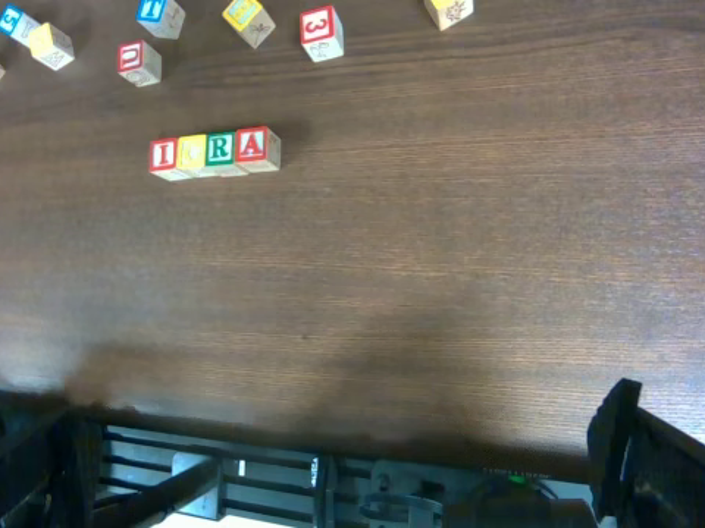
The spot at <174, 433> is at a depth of 427 mm.
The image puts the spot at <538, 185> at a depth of 372 mm.
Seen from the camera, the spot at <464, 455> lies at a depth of 364 mm.
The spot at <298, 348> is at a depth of 407 mm.
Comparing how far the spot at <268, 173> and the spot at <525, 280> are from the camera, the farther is the spot at <268, 173>.
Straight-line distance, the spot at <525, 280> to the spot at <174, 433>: 332 mm.
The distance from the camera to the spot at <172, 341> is 439 mm.
